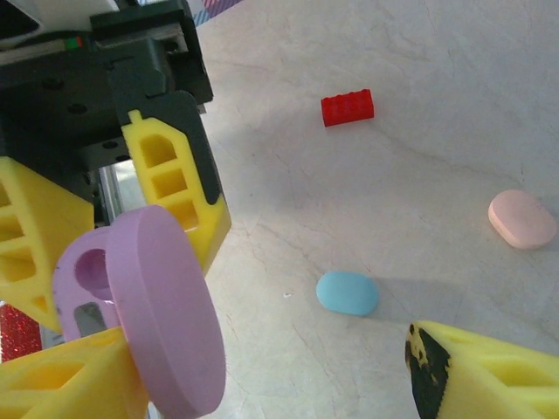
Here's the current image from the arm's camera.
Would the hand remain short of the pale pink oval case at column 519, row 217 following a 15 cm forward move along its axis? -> Yes.
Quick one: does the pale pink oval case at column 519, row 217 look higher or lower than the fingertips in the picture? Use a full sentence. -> In the picture, the pale pink oval case at column 519, row 217 appears higher than the fingertips.
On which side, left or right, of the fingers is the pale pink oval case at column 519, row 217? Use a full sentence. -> To line up with the pale pink oval case at column 519, row 217, the gripper must shift right.
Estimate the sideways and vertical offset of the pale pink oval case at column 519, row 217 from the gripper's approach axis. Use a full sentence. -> Move the gripper 22.7 cm to the right and 7.5 cm down.
